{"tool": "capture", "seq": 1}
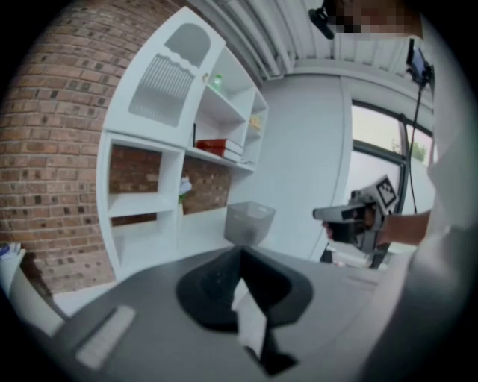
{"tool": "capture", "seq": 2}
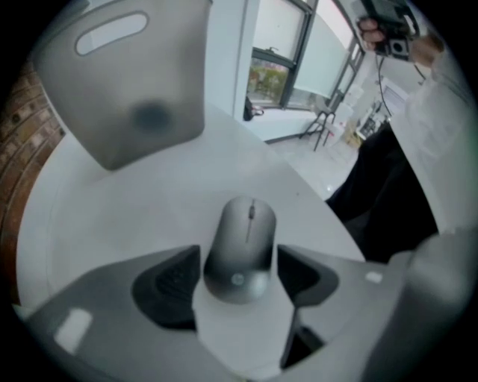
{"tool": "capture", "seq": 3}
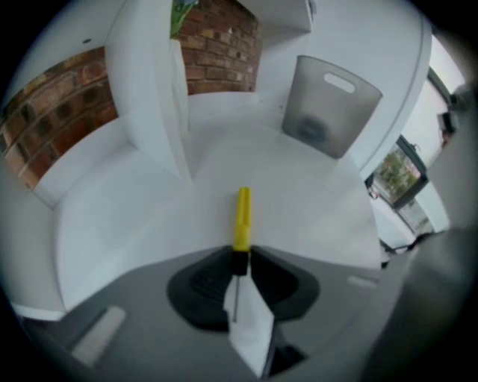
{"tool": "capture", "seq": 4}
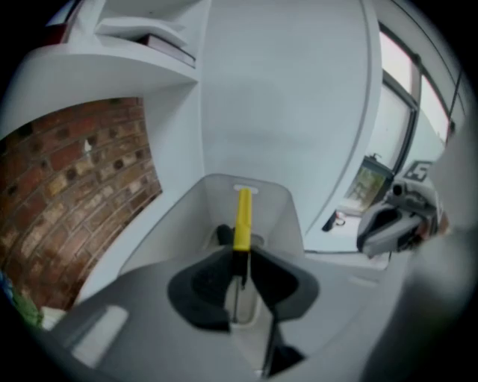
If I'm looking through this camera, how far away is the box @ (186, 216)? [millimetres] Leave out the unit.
265
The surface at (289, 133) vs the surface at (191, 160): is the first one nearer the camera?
no
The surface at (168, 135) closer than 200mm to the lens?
no
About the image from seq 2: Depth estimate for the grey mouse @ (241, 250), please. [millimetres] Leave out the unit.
85
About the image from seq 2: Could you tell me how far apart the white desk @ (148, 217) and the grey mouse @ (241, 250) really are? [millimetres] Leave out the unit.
116
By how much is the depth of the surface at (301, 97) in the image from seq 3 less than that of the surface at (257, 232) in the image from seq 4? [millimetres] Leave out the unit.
212
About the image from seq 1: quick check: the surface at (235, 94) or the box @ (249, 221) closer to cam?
box @ (249, 221)
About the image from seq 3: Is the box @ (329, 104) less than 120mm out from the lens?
no
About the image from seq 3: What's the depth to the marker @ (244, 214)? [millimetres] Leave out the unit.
121
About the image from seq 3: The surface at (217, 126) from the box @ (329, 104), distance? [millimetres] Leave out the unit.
307
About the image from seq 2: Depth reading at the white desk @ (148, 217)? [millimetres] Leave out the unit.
113
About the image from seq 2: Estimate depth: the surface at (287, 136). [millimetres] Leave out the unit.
1616
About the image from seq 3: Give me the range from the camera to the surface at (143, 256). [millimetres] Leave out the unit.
87
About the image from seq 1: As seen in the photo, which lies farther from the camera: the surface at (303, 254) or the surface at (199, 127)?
surface at (303, 254)
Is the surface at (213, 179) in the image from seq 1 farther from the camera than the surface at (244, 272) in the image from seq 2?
yes
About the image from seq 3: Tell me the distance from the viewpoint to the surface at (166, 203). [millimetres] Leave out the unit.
129
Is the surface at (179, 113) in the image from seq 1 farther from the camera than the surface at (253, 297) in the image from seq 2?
yes
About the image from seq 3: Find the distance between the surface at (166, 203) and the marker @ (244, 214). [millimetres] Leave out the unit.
98
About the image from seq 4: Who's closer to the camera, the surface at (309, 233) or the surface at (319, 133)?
surface at (319, 133)
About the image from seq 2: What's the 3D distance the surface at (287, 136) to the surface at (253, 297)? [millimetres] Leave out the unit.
1981
